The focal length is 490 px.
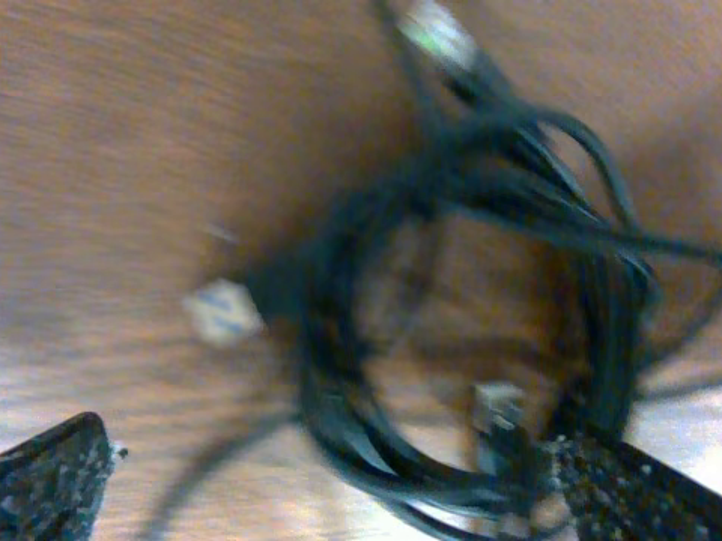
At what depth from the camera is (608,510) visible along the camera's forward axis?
3.29 inches

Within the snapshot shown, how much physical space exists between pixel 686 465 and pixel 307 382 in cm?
13.8

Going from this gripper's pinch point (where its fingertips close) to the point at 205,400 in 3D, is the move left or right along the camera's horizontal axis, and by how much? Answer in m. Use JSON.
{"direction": "left", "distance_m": 0.036}

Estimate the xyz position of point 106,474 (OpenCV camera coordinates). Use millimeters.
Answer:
(-51, 41, 95)

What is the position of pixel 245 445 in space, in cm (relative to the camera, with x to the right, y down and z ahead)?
(-3.1, 4.6, 12.8)

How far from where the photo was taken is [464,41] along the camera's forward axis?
5.25 inches

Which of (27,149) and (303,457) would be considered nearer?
(27,149)

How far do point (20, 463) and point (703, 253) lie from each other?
0.191 m

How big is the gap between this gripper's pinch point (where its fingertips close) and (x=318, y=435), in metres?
0.034

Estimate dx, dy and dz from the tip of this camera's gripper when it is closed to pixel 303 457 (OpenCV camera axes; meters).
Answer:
(-0.012, 0.017, 0.037)

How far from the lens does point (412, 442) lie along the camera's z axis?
0.141 meters

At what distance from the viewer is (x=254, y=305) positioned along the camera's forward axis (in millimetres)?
125

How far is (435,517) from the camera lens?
0.463 ft

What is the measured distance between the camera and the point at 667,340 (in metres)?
0.163

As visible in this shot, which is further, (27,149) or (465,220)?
(465,220)

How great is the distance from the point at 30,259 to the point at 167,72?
0.054m

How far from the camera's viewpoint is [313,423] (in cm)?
12.8

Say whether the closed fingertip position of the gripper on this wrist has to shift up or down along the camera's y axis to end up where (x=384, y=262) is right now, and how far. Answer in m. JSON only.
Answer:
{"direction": "up", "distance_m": 0.036}

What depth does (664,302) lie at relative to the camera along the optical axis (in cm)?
16.1

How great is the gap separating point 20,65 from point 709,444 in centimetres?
23.4

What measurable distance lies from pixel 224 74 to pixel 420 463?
0.363ft

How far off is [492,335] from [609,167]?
0.200 ft

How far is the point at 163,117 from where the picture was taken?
0.116 meters

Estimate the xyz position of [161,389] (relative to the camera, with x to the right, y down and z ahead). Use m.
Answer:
(-0.050, 0.030, 0.121)
